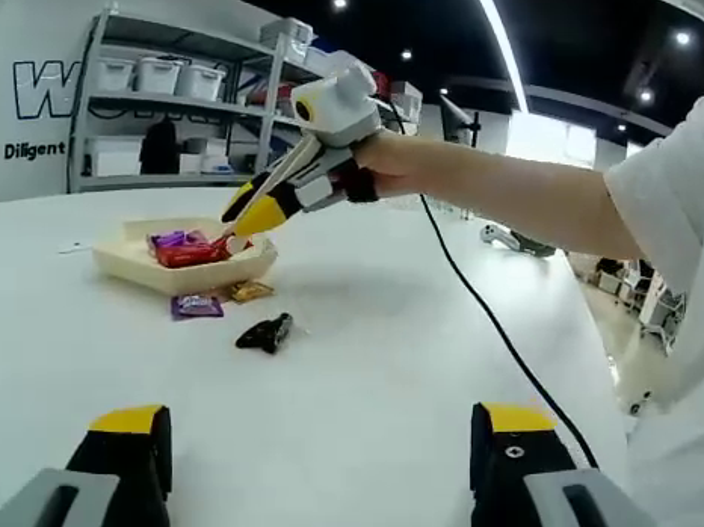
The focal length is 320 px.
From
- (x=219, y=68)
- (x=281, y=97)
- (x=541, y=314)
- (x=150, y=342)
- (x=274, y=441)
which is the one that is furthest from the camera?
(x=281, y=97)

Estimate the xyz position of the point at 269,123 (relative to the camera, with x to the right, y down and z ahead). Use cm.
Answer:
(-67.9, -120.5, 247.5)

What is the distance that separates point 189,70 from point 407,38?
331.7cm

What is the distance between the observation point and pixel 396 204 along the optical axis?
1319 millimetres

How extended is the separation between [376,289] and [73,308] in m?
0.314

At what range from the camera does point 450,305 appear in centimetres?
35.5

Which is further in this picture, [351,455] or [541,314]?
[541,314]

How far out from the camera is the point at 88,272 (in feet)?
0.831

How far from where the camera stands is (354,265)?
0.443 metres

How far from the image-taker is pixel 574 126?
160.49 inches

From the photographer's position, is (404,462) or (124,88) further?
(124,88)

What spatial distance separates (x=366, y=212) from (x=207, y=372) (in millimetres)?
904

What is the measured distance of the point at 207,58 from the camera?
2.279 meters

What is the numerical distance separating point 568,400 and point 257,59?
3.158 m

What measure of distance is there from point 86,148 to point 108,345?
2.350 meters

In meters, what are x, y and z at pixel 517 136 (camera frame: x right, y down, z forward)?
(2.864, -2.144, 4.620)

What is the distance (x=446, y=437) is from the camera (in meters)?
0.158

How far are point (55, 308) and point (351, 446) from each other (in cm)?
25.5

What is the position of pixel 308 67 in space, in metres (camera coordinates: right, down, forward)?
(-0.378, -1.939, 2.703)

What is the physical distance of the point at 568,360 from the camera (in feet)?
0.863

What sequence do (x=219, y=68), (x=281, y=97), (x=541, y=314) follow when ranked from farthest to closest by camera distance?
(x=281, y=97) → (x=219, y=68) → (x=541, y=314)

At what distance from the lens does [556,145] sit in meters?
4.306

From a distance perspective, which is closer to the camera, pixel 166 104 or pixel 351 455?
pixel 351 455
